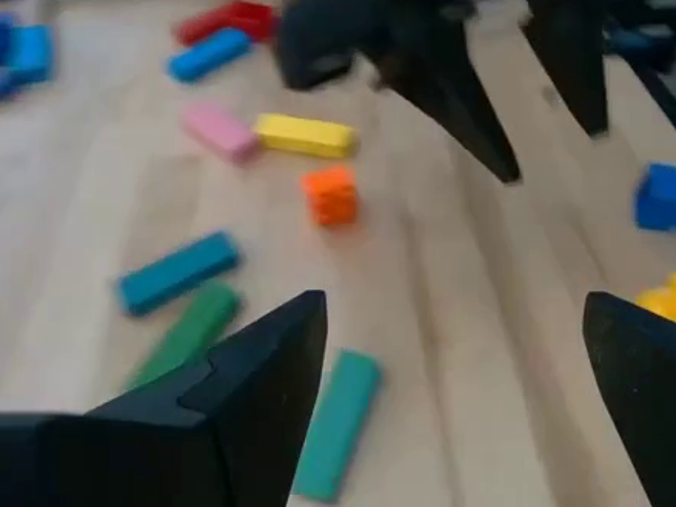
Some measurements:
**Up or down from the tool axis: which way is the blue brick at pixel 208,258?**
Go down.

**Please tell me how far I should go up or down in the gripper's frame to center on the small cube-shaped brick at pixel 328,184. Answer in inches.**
Go 1.0 in down.

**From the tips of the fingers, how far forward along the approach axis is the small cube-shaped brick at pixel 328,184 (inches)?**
8.5 in along the approach axis.

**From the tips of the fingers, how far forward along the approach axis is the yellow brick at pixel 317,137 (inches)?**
11.0 in along the approach axis.

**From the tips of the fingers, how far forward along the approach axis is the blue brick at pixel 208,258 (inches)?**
7.4 in along the approach axis.

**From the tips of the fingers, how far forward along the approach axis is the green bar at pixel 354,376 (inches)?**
4.9 in along the approach axis.

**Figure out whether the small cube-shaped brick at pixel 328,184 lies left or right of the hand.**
Left, that's it.

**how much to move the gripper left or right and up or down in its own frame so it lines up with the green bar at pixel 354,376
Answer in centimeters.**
The gripper should go 3.9 cm to the left and 10.4 cm down.

